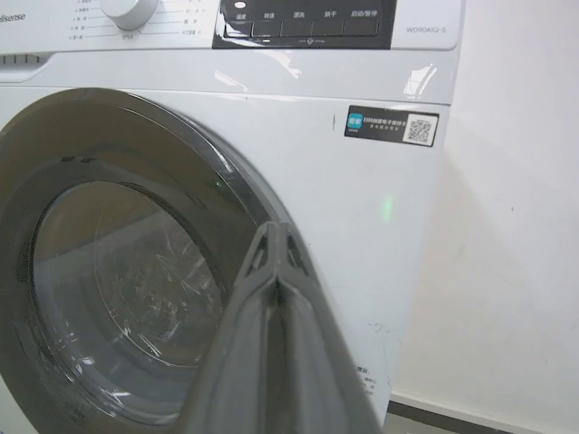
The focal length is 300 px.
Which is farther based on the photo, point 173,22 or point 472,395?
point 472,395

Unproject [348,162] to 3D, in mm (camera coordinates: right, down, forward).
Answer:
(45, -42, 232)

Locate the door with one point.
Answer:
[37,180]

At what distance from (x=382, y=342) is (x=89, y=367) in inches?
15.23

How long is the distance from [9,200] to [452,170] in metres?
0.784

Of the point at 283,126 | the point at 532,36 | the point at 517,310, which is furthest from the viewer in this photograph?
the point at 517,310

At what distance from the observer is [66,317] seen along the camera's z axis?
380 mm

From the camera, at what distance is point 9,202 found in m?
0.313

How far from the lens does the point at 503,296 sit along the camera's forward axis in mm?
715

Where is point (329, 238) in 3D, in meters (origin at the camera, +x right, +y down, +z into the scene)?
(0.033, 0.018, 0.248)

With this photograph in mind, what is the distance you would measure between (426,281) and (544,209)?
29.7 centimetres

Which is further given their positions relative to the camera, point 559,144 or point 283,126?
point 559,144

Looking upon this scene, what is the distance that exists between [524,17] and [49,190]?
2.875 ft

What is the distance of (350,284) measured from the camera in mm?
251

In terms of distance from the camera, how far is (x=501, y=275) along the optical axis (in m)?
0.707

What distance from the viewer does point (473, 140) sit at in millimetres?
657

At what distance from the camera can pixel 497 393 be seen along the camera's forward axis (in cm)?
75.7

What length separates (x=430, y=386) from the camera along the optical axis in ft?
2.579
